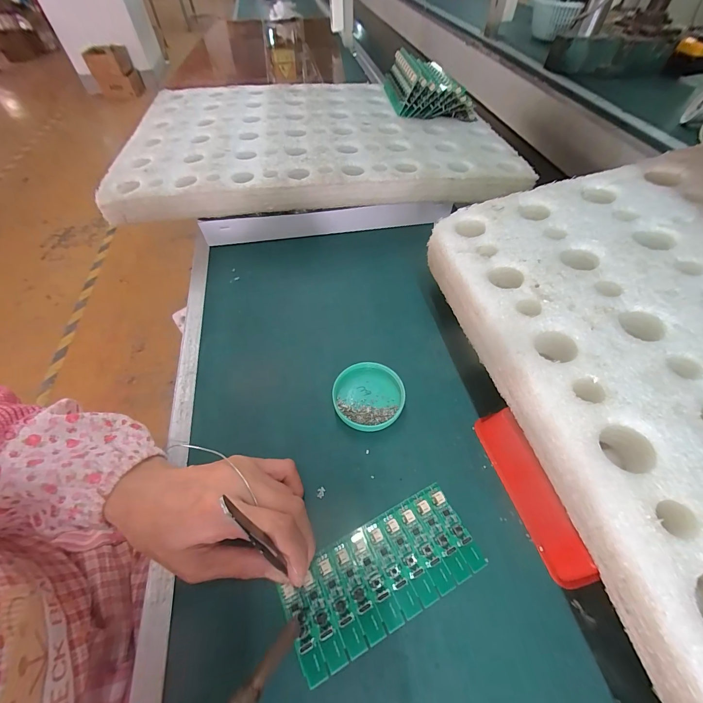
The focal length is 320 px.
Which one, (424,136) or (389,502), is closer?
(389,502)

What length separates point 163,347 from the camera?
132.2 centimetres

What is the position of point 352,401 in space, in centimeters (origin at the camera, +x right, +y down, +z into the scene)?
(0.1, 4.7, 30.5)

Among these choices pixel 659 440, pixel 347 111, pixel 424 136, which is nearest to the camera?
pixel 659 440

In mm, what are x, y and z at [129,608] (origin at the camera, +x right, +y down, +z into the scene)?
(-202, 235, 294)

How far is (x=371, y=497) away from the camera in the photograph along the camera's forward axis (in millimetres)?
258

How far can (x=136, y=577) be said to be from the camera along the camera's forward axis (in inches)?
12.53

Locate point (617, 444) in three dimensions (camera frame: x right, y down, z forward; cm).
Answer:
(16.4, 5.7, 19.9)

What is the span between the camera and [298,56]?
1608 mm

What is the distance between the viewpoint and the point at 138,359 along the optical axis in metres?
1.312

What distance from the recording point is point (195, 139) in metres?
0.470

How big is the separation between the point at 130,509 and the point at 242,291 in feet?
0.870

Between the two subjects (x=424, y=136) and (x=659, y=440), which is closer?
(x=659, y=440)

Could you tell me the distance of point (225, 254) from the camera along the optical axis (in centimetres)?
43.7

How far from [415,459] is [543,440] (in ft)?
0.346

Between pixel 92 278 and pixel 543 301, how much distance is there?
6.534 feet

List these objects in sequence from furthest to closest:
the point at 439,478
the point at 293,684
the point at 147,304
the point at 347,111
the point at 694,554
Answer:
the point at 147,304 → the point at 347,111 → the point at 439,478 → the point at 293,684 → the point at 694,554

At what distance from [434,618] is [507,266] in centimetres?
26.1

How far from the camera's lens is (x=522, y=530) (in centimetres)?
24.3

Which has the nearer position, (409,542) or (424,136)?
(409,542)

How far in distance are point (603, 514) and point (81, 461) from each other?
31.9 centimetres

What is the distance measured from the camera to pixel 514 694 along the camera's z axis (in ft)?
0.630

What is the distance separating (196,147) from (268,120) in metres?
0.125
